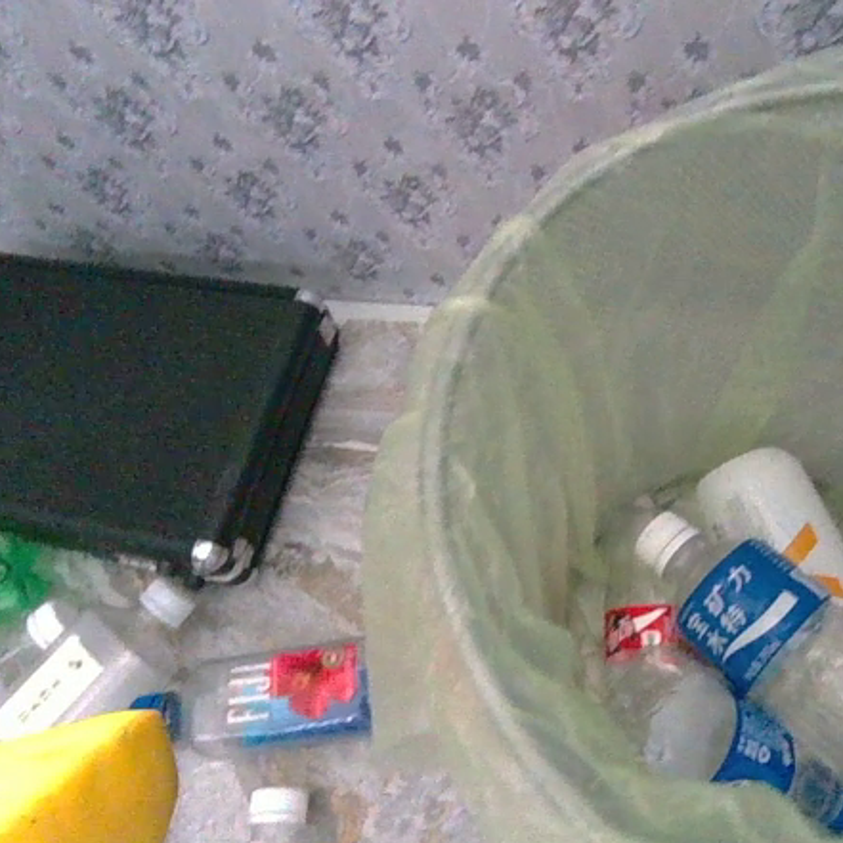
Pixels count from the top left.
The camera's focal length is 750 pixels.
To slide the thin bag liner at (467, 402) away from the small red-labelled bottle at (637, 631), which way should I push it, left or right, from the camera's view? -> left
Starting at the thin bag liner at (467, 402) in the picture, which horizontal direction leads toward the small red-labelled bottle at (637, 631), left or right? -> right
